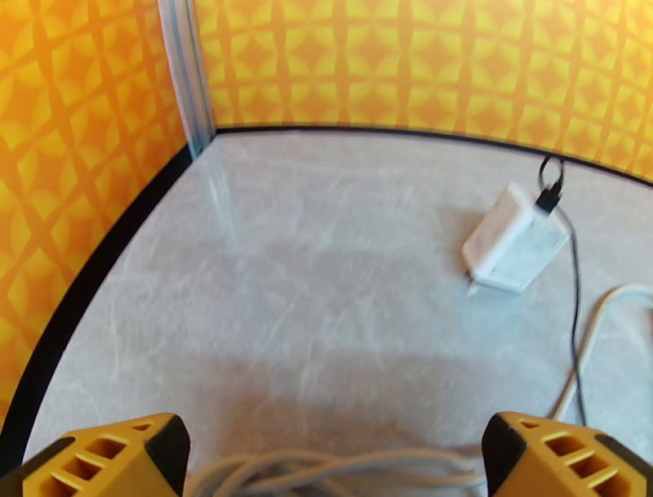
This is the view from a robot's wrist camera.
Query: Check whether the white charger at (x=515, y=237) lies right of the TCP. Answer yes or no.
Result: yes
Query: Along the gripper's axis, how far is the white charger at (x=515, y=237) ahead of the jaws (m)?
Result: Something like 0.097 meters.
